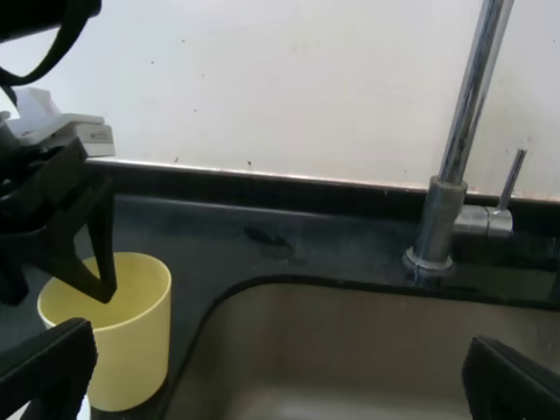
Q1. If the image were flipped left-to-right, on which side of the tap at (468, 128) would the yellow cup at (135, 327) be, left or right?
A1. Right.

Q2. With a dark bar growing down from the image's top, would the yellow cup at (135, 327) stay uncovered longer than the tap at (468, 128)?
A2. Yes.

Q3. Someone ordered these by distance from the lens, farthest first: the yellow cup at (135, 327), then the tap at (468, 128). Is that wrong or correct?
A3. Wrong.

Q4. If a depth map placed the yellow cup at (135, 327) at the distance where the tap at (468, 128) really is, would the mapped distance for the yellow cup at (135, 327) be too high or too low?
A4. Too high.

